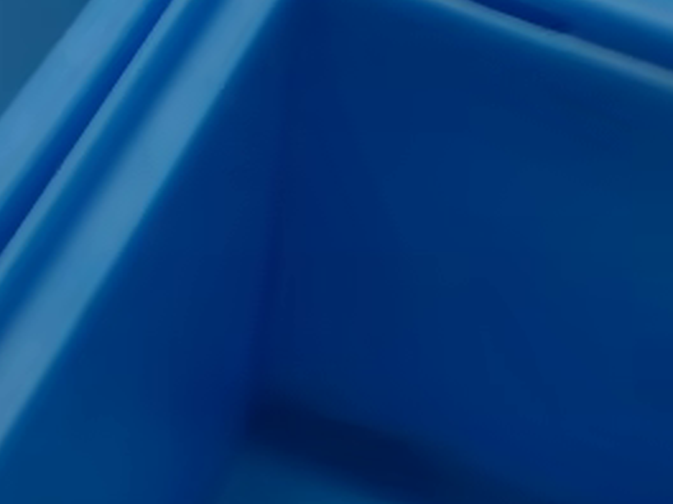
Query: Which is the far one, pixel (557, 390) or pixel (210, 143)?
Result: pixel (557, 390)
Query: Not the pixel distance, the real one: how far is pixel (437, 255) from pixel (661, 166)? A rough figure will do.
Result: 47 millimetres
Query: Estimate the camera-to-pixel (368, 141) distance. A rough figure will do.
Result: 252 millimetres
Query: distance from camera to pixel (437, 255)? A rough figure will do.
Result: 266 millimetres
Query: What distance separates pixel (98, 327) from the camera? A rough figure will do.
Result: 198 millimetres
